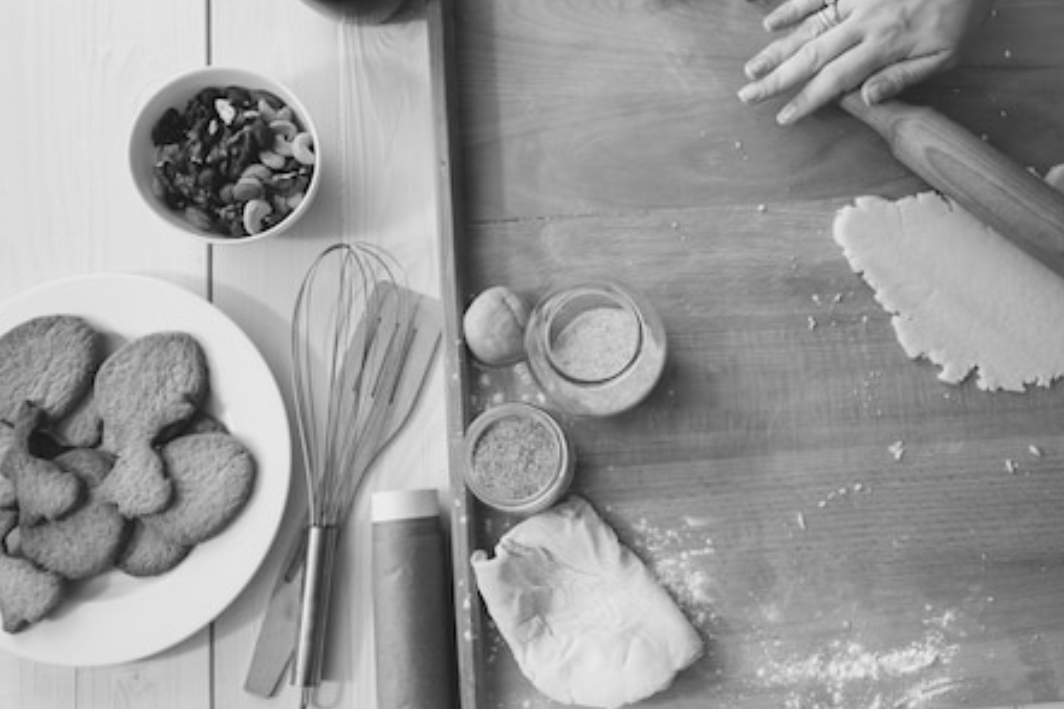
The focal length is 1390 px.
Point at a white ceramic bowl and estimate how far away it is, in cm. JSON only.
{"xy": [182, 100], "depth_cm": 85.8}
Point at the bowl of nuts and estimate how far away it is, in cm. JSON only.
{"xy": [225, 155], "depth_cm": 84.8}
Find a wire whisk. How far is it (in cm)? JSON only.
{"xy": [348, 403], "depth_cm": 88.1}
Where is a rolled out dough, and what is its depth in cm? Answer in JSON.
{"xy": [990, 285], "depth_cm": 87.9}
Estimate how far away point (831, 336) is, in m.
0.877
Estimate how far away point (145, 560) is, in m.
0.844
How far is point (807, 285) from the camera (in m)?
0.881
